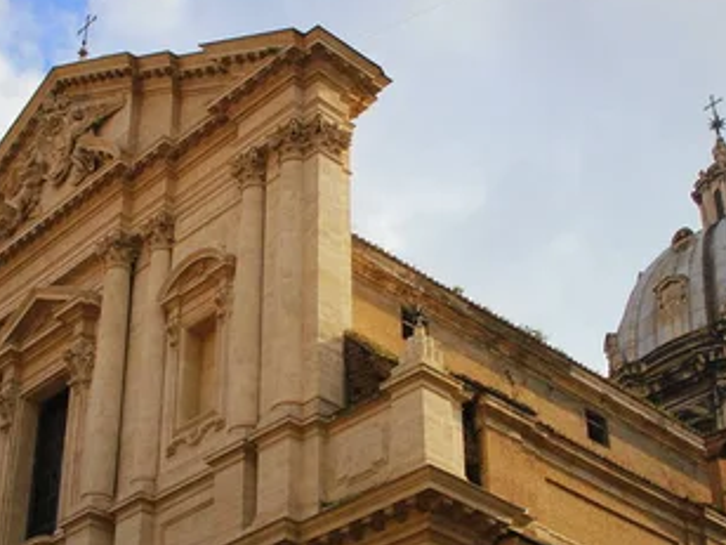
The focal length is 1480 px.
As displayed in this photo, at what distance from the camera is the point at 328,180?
67.5 feet

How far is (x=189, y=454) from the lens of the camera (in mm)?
20241

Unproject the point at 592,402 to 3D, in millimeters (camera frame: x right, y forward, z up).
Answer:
(4005, 25956, -2266)

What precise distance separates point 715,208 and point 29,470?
3958 centimetres

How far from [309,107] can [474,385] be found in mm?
5454

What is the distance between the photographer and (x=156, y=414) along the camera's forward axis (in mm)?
21122

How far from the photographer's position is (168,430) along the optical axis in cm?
2078

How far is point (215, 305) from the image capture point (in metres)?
21.2

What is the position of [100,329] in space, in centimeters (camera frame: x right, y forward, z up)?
(-407, 2272, -87)

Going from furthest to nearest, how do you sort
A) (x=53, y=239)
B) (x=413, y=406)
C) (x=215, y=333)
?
(x=53, y=239)
(x=215, y=333)
(x=413, y=406)

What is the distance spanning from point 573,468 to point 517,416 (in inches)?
56.2

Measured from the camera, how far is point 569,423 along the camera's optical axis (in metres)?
24.9

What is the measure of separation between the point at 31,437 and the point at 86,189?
14.0ft

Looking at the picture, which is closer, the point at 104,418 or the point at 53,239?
the point at 104,418

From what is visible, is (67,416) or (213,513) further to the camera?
(67,416)

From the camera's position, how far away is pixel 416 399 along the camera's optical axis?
1688cm

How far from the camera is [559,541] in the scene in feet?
59.1

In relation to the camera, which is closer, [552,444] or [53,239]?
[552,444]

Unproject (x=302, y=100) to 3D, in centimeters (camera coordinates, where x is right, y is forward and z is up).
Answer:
(-87, 2149, 249)

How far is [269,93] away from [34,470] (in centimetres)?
754

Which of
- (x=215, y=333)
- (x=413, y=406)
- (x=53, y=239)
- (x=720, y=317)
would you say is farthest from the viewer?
(x=720, y=317)

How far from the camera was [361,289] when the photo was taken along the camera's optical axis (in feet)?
70.1

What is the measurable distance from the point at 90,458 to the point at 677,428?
11.6 m
